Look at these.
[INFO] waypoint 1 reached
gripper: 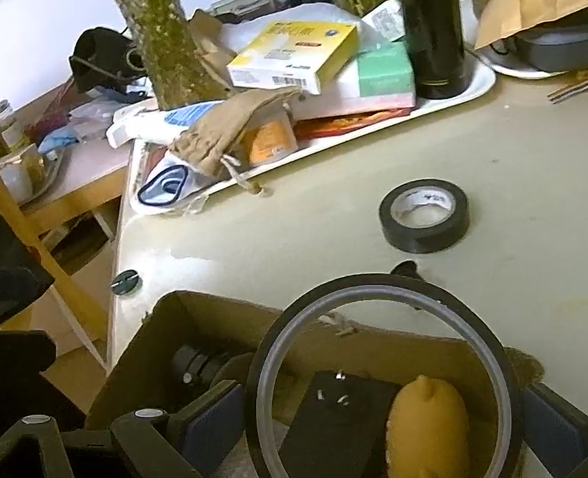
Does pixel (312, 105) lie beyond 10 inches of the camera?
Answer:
Yes.
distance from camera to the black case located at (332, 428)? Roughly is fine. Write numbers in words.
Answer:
Eleven inches.
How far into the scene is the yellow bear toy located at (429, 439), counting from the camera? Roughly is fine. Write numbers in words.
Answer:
Nine inches.
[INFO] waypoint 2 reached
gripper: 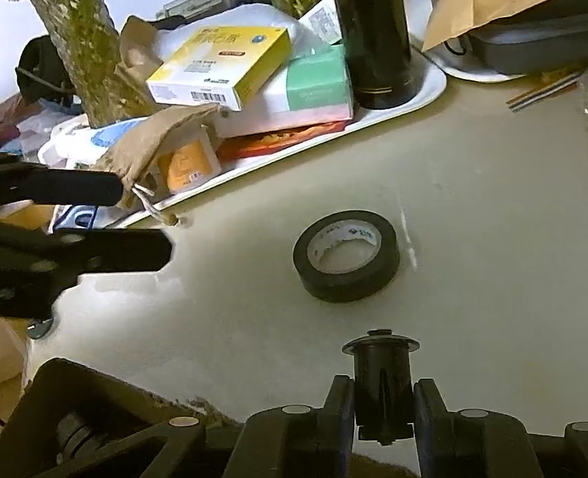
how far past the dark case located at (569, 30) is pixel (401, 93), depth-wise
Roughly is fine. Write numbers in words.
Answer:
Three inches.
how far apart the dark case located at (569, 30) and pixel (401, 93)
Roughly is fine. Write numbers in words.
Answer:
Seven inches.
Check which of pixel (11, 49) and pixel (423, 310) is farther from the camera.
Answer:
Pixel (11, 49).
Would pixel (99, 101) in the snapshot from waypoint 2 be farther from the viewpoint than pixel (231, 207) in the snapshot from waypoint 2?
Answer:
Yes.
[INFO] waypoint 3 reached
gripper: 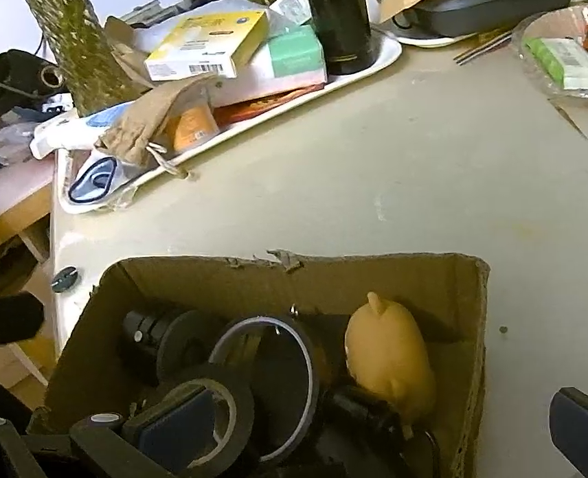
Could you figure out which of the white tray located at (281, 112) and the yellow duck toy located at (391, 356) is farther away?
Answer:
The white tray.
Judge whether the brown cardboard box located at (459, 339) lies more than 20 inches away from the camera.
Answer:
No.
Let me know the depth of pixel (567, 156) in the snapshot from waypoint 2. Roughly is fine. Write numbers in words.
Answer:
Fifteen inches.
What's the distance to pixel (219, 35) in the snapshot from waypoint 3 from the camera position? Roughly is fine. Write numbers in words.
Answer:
Twenty-one inches.
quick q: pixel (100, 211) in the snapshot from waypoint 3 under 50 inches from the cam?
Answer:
Yes.
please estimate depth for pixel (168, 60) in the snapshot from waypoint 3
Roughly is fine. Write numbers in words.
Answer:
Twenty-one inches.
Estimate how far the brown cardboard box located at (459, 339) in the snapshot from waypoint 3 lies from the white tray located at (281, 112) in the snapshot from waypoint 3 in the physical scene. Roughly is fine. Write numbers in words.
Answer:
Thirteen inches.
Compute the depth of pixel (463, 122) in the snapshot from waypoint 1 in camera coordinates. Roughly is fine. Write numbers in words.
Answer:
Twenty inches.
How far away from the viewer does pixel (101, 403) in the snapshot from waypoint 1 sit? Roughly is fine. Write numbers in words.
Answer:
Eleven inches.
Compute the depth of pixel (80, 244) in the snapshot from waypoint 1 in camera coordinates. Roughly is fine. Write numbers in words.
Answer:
Thirty-nine inches.
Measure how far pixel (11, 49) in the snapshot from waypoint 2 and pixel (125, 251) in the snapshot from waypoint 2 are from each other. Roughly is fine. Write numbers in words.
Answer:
Forty-two inches.
